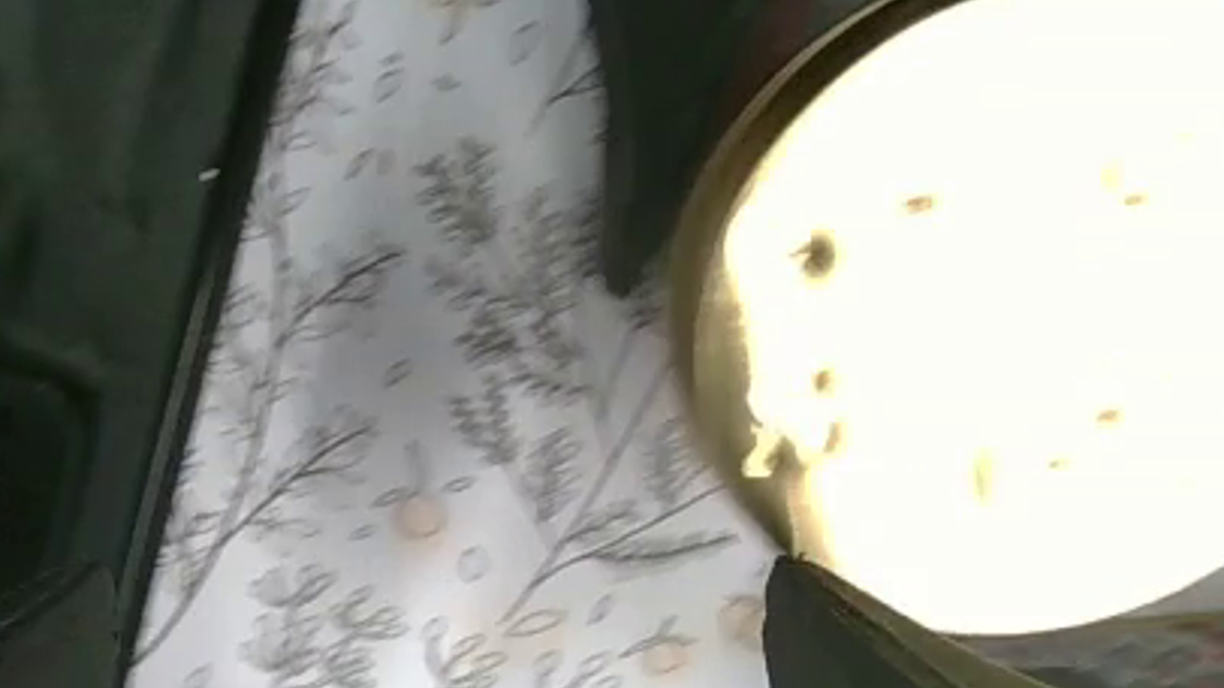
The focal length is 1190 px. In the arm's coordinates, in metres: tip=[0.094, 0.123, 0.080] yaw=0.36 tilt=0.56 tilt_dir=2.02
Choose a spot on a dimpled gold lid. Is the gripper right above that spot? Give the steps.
Dimpled gold lid: at (1041, 303)
Going straight down, the gripper lands at: (467, 420)
Error right in the picture: about 0.069 m
Error up in the picture: about 0.037 m
Picture right, in the arm's axes = (cos(yaw), sin(yaw)) = (cos(0.36), sin(0.36)) = (0.936, 0.352)
Picture up, in the arm's axes = (-sin(yaw), cos(yaw)) = (-0.352, 0.936)
Move = error right * picture right + error up * picture up = 0.069 * (0.936, 0.352) + 0.037 * (-0.352, 0.936) = (0.052, 0.059) m
Goal = tip + move = (0.094, 0.123) + (0.052, 0.059) = (0.146, 0.182) m
Length of the move = sqrt(0.052^2 + 0.059^2) = 0.079 m
Lined up (within 0.02 m)? 0.079 >= 0.02, so no
